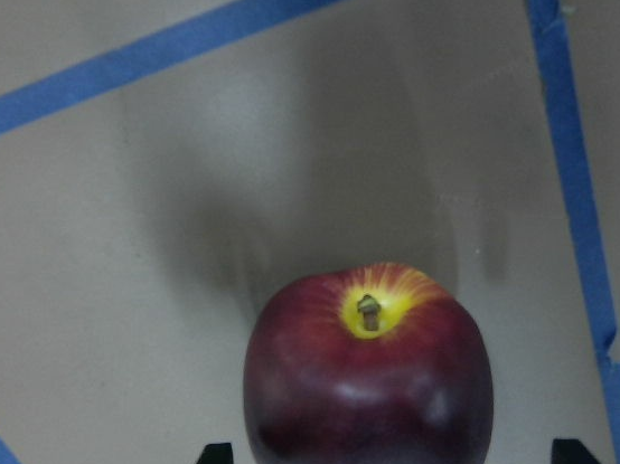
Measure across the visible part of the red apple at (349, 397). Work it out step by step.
True size ≈ 7.0 cm
Edge pixels: (244, 397), (491, 397)
Size in pixels = 491 − 244 = 247 px
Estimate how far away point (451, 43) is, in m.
0.155
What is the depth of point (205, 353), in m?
0.194
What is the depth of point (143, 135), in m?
0.162
